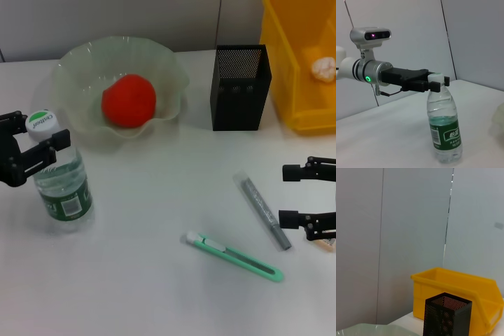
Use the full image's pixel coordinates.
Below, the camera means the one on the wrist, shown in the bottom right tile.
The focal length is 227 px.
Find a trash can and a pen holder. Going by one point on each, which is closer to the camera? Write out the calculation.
Trash can: pixel (462, 291), depth ~ 51.5 cm
Pen holder: pixel (447, 321), depth ~ 43.0 cm
Compare the depths: 43.0 < 51.5
Closer to the camera: pen holder
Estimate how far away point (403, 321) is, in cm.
59.3
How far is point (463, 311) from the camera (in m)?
0.44
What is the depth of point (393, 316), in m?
0.67
